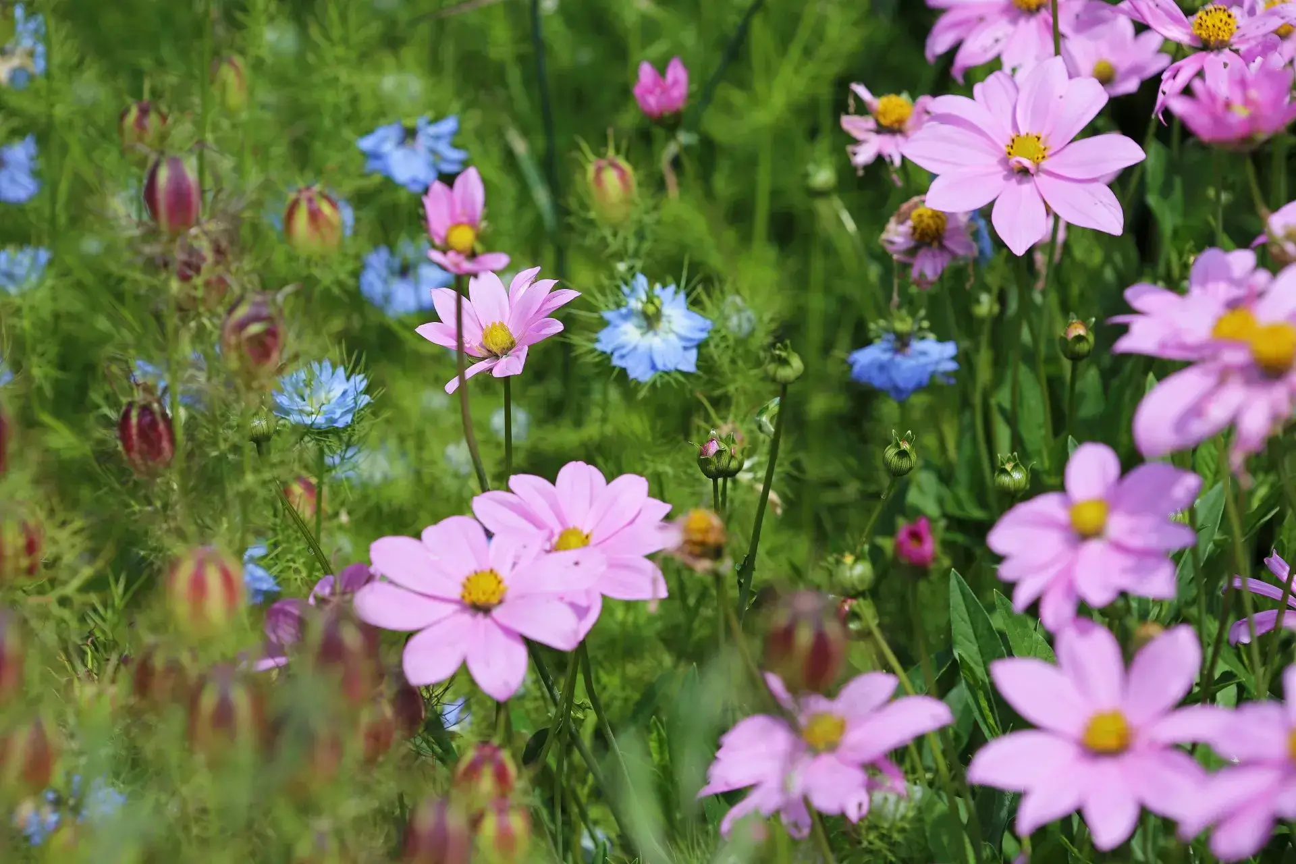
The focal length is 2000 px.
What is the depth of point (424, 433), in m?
0.821
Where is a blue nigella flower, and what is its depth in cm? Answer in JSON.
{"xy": [652, 331], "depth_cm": 70.5}
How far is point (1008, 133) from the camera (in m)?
0.591
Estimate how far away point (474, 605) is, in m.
0.492
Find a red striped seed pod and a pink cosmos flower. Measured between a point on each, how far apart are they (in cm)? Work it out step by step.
Red striped seed pod: at (205, 591), depth ≈ 45.8 cm
Pink cosmos flower: at (822, 752), depth ≈ 46.2 cm
Offset across the image ≈ 14.6 cm
Depth offset = 46.2 - 45.8 = 0.4 cm
Total distance = √(offset across the image² + depth offset²) = √(14.6² + 0.4²) = 14.6 cm
